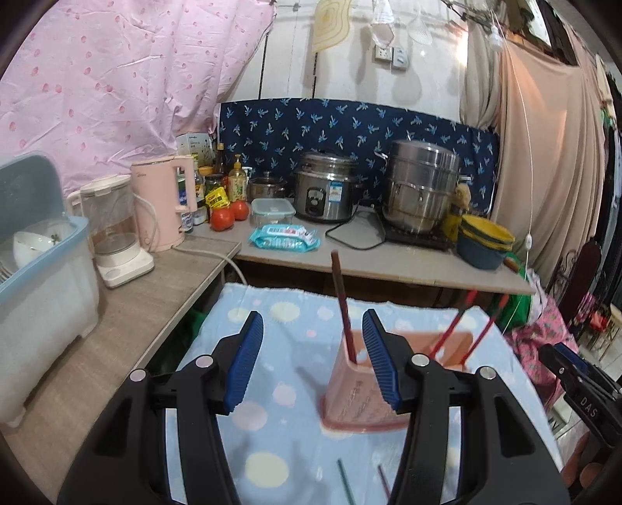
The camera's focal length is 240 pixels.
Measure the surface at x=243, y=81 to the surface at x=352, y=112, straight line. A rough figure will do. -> roughly 25 in
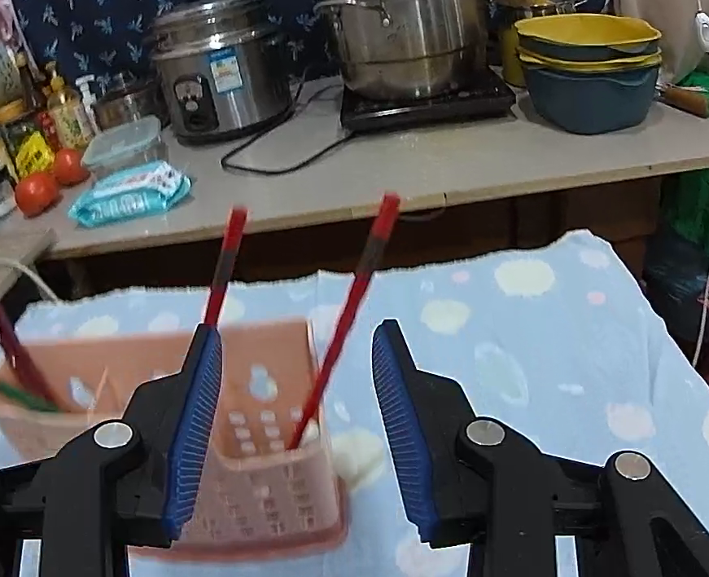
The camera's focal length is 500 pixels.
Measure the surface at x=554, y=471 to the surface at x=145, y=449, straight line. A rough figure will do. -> roughly 3 in
